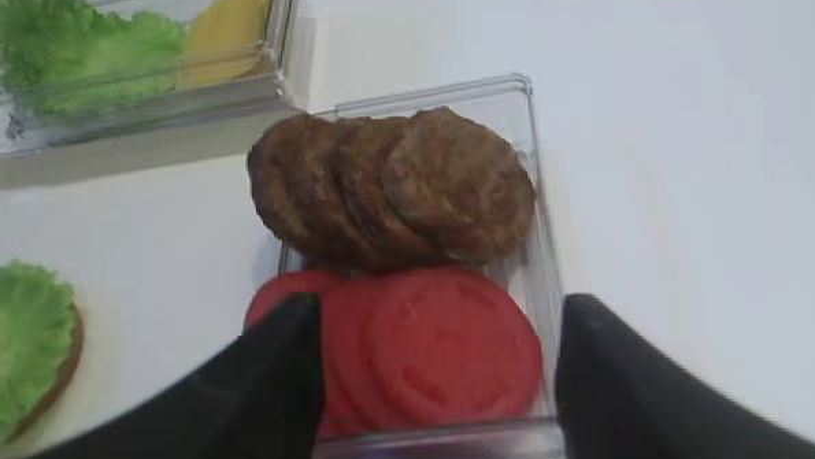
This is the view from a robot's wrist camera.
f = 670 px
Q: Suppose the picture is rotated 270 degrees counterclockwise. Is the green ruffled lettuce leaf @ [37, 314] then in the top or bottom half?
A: top
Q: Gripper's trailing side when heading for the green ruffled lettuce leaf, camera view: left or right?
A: right
